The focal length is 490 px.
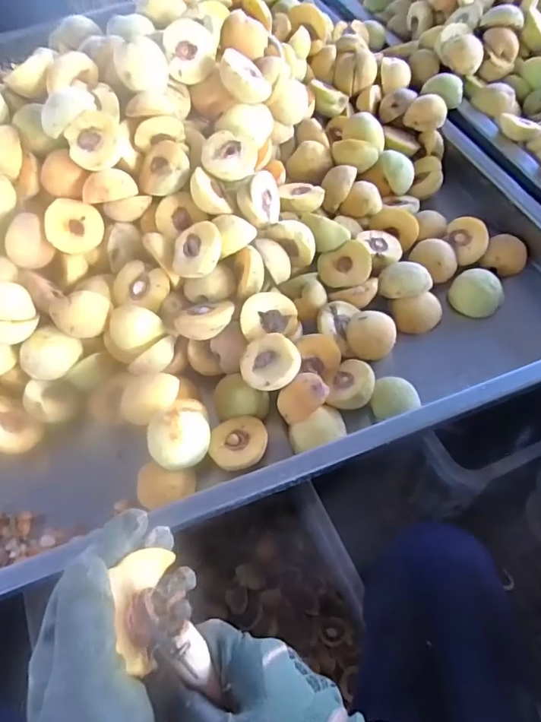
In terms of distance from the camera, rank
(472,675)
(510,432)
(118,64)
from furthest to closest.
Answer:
1. (510,432)
2. (118,64)
3. (472,675)

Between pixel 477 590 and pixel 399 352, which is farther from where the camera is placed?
pixel 399 352

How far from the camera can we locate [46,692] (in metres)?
0.253

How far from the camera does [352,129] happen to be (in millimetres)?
686

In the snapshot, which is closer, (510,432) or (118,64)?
(118,64)

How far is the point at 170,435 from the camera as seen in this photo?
46.0 centimetres

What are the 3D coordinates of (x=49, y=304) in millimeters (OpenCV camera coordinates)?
(-234, -60, 521)

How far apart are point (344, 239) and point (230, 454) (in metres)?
0.292

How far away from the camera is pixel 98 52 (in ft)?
1.916

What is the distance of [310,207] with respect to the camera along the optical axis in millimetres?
603

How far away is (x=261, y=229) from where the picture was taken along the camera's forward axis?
56.4 cm

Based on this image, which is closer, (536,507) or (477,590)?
(477,590)

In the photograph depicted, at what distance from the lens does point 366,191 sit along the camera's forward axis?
2.126 ft

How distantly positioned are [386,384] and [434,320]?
4.90 inches

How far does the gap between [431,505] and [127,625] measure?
609 millimetres

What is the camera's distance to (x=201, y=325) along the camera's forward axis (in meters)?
0.503

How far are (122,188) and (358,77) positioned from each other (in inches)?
16.33

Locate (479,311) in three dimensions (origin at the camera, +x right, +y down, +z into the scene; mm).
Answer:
(249, -59, 587)

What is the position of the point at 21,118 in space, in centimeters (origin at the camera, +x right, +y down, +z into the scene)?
(-27.0, -26.2, 53.4)

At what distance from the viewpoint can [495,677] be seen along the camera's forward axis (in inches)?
14.10

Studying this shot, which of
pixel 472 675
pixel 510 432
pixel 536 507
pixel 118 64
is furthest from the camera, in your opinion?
pixel 510 432

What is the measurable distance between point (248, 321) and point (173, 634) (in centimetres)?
31.0

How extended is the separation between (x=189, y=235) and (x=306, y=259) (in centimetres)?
13.8
